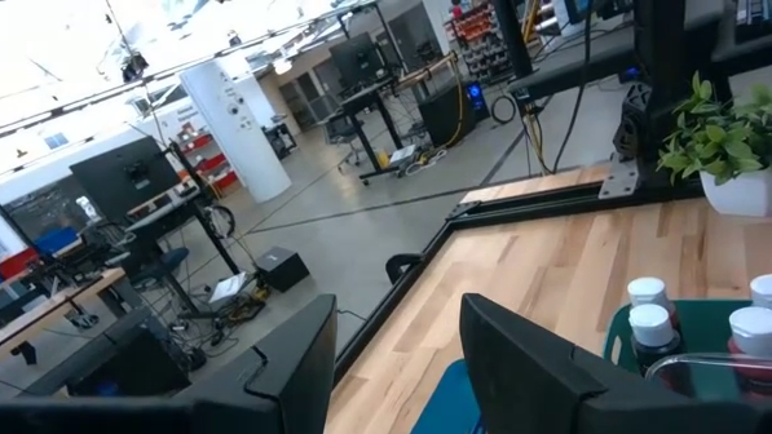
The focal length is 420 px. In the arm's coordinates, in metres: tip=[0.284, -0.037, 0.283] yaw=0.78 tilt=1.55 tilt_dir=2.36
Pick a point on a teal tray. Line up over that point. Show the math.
Teal tray: at (701, 314)
Going straight down, the gripper lands: below the image
Gap right in the image ≈ 0.200 m
Gap up in the image ≈ 0.222 m
Image right, in the arm's axes = (cos(yaw), sin(yaw)) = (cos(0.78), sin(0.78)) = (0.711, 0.703)
Image up, in the arm's axes = (-sin(yaw), cos(yaw)) = (-0.703, 0.711)
Move = gap right · image right + gap up · image up = 0.200 · (0.711, 0.703) + 0.222 · (-0.703, 0.711) = (-0.014, 0.298) m
Goal = tip + move = (0.284, -0.037) + (-0.014, 0.298) = (0.270, 0.261) m
Distance to move = √((-0.014)² + 0.298²) = 0.298 m
Lined up already (within 0.02 m)? 0.298 ≥ 0.02, so no
